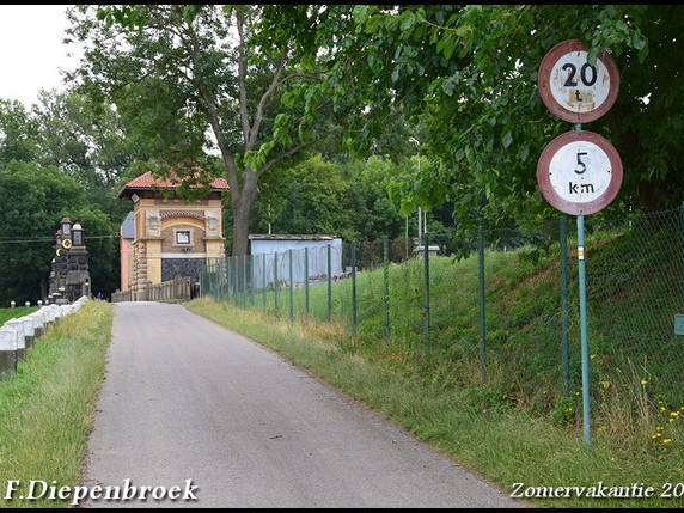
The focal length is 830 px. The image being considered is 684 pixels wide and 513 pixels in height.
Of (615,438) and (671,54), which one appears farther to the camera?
(671,54)

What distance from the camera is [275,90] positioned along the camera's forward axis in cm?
3335

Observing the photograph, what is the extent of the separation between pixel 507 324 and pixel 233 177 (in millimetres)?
24391

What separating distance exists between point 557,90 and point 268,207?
44.1 meters

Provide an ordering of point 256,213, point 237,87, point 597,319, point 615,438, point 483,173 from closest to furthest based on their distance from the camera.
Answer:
point 615,438
point 483,173
point 597,319
point 237,87
point 256,213

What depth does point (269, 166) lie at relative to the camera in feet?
119

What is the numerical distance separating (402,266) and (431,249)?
55cm

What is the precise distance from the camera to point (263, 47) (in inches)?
444

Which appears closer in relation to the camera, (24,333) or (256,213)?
(24,333)

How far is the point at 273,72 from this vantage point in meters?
34.0

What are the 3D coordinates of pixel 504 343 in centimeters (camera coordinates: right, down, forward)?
(226, 122, 1158)

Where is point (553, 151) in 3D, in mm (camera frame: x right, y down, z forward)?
(1777, -886, 6997)

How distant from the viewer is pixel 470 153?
8342 mm

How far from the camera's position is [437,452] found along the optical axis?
25.2ft

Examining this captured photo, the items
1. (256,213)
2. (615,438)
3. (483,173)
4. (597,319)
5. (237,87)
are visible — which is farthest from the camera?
(256,213)

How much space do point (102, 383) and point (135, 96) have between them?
2265cm

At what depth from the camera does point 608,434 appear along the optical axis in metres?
7.19

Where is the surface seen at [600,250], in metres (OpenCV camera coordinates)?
(4.17, -0.10, 13.40)

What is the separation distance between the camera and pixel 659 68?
924 cm

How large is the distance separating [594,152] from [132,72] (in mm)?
28001

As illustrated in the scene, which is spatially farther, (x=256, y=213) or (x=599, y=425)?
(x=256, y=213)

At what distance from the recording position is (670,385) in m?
8.30

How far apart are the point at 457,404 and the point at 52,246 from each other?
63631 mm
